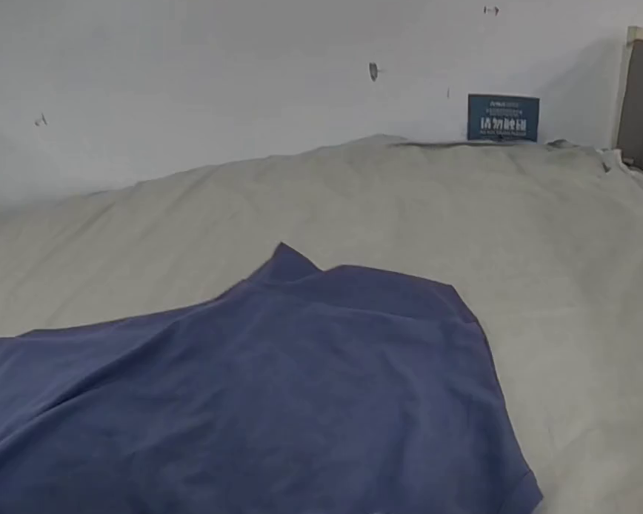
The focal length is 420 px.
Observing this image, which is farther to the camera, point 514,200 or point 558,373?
point 514,200

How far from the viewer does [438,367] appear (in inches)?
11.36

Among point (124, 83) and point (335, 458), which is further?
point (124, 83)

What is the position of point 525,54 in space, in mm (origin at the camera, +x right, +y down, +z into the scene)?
(445, -517, 880)

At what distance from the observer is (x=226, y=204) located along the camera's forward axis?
2.327ft

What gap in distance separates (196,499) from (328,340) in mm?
155

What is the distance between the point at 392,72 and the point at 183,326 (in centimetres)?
82.6

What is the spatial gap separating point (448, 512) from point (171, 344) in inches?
10.74

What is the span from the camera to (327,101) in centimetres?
101.9

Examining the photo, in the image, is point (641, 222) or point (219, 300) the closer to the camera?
point (219, 300)

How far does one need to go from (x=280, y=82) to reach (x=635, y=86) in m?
0.801

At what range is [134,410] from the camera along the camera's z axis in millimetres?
309

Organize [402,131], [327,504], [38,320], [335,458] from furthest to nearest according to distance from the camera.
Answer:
[402,131] > [38,320] > [335,458] > [327,504]

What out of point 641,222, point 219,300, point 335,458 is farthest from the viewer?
point 641,222

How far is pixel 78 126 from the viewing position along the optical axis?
112.0cm

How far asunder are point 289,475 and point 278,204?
47.3 centimetres

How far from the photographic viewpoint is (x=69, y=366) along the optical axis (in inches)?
14.69

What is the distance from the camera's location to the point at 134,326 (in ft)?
1.351

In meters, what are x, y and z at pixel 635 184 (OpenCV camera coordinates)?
(0.491, -0.155, 0.559)

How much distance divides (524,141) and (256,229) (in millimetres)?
745

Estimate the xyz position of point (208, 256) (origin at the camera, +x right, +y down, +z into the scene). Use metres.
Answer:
(-0.142, -0.005, 0.529)

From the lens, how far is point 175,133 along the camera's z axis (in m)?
1.103

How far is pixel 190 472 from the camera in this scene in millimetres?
250
